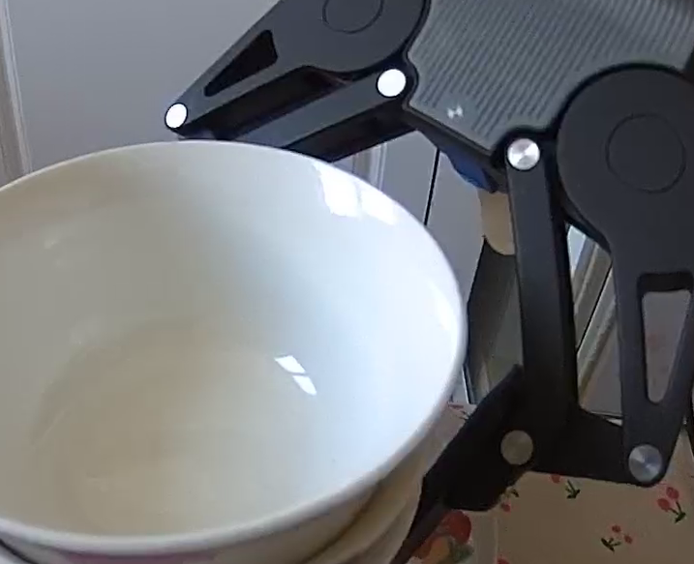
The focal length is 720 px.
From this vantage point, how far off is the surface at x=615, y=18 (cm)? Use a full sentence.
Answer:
Looking through the camera, the surface at x=615, y=18 is about 14.6 centimeters away.
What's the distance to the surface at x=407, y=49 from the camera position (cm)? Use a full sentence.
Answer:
Measured from the camera, the surface at x=407, y=49 is 17.3 centimeters away.
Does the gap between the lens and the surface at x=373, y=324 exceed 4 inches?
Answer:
yes
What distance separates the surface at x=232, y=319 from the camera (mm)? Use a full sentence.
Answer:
The camera is separated from the surface at x=232, y=319 by 159 millimeters.
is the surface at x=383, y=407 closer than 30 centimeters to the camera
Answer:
yes
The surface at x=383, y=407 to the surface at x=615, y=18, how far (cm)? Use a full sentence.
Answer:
The distance separating the surface at x=383, y=407 and the surface at x=615, y=18 is roughly 10.0 centimeters.
